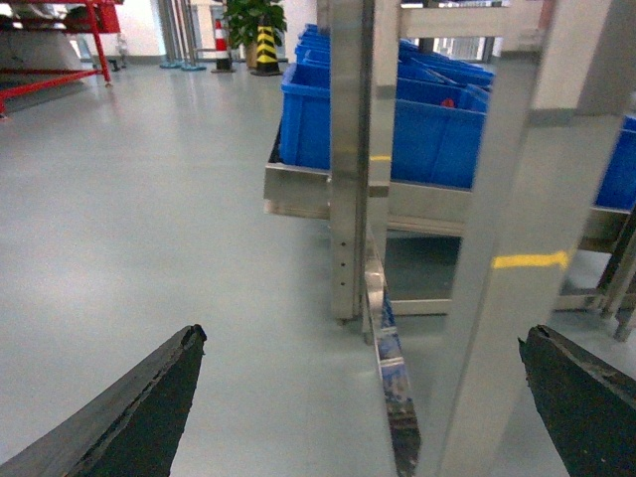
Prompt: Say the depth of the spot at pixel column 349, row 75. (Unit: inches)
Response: 24.8

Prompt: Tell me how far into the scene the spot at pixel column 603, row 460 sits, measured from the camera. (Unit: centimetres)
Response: 7.6

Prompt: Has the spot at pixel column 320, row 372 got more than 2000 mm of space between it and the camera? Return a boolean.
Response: False

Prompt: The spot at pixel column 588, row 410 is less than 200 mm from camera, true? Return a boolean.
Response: True

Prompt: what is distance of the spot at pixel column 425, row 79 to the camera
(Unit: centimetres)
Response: 131.1

